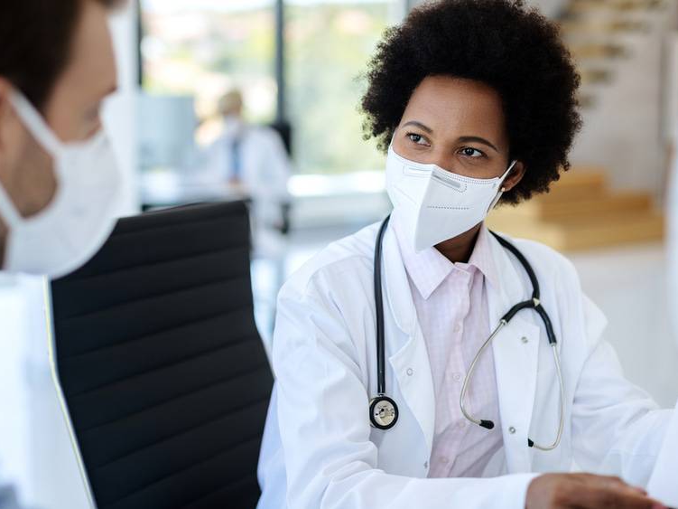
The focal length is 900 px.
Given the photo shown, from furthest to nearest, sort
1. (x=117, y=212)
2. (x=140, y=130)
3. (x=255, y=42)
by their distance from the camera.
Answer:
(x=255, y=42) > (x=140, y=130) > (x=117, y=212)

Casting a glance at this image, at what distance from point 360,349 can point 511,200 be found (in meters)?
0.50

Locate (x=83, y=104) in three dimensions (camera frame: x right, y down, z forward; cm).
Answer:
(-24, -14, 82)

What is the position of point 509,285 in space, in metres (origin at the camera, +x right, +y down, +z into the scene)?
(0.27, 0.05, 1.45)

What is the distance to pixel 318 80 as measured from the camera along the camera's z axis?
7.67m

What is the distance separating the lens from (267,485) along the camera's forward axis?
4.39 ft

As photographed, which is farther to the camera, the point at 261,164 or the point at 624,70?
the point at 624,70

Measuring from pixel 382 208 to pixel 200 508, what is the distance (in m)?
6.65

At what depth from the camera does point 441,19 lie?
146cm

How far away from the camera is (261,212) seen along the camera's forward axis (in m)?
5.07

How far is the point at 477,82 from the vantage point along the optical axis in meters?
1.41

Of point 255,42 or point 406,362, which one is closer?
point 406,362

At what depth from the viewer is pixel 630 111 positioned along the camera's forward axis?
7.87m

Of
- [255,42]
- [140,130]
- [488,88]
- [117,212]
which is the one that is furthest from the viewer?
[255,42]

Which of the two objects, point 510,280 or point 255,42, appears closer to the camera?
point 510,280

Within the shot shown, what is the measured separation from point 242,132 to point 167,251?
12.5ft

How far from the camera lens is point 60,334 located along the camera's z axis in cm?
136

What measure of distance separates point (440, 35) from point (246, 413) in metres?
0.74

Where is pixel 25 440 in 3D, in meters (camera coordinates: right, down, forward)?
(-0.99, 0.59, 2.82)

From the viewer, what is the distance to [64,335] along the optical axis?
136cm

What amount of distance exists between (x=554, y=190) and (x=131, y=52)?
4.37m

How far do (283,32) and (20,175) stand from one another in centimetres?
678

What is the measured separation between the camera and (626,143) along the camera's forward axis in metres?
7.96
